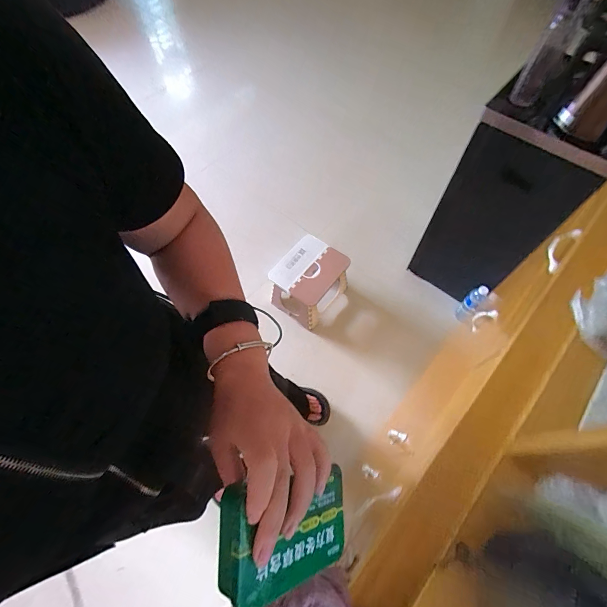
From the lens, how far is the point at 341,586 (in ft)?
1.093

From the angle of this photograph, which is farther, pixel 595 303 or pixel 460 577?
pixel 595 303

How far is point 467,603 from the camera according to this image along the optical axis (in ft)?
1.027

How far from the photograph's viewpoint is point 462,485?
0.364m

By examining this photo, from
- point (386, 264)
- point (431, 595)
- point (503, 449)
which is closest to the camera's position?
point (431, 595)

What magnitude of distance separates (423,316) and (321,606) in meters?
1.399

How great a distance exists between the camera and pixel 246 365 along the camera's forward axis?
293 millimetres

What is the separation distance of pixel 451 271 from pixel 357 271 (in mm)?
478

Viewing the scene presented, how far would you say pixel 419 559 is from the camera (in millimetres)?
337

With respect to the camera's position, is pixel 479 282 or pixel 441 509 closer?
pixel 441 509

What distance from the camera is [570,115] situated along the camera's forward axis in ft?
2.613

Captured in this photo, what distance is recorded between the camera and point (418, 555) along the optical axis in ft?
1.113

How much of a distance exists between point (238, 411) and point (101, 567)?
128.3 centimetres

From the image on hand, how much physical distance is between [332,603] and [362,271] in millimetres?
1537

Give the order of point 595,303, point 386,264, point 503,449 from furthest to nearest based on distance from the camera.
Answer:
1. point 386,264
2. point 595,303
3. point 503,449

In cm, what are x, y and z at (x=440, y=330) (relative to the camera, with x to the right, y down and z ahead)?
(63.1, 12.3, 152.4)

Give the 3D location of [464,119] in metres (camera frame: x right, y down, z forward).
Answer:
(0.499, -0.572, 1.025)

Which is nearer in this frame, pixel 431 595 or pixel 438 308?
pixel 431 595

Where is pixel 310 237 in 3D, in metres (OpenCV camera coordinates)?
(0.030, -0.285, 1.424)

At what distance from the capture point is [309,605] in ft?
1.019

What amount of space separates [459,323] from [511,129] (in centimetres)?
83.4

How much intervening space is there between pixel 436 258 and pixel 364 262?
386mm

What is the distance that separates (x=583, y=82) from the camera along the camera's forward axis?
2.744 feet
